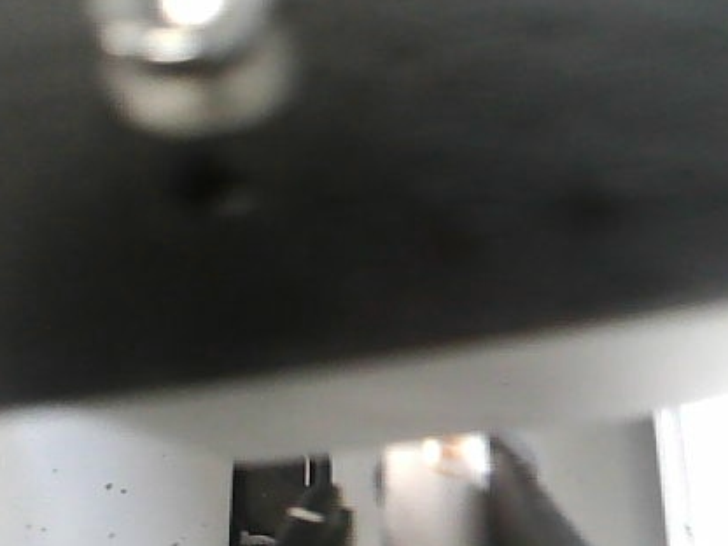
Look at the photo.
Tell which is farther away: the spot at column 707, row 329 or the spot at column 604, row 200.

spot at column 707, row 329

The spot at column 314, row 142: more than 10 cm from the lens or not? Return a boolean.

False

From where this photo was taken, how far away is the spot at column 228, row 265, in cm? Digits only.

6.9

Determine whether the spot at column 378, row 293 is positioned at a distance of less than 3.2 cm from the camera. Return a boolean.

False

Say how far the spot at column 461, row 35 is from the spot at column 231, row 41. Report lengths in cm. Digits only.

1.9

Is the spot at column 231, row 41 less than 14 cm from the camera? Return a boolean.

True

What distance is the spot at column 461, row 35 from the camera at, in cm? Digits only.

6.9

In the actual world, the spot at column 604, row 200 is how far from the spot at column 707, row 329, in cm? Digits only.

3.1

